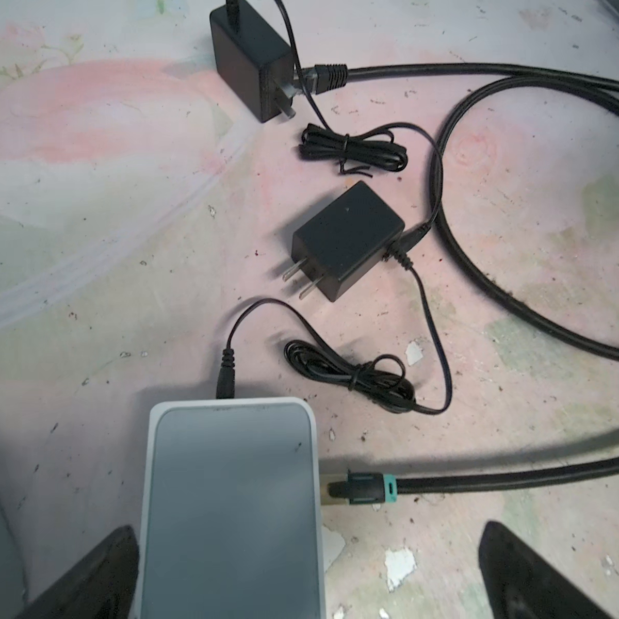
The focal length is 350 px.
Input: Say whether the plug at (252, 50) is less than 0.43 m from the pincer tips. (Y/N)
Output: Y
